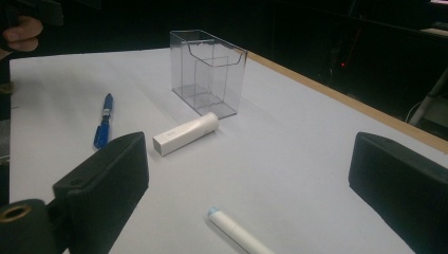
The estimated distance from the slimmer white pen located at 238,232 to the blue pen located at 105,121 is twenty-two centimetres.
When the slimmer white pen located at 238,232 and the short white stick are compared by camera distance, the farther is the short white stick.
The real-world length of the short white stick comes to approximately nine centimetres.
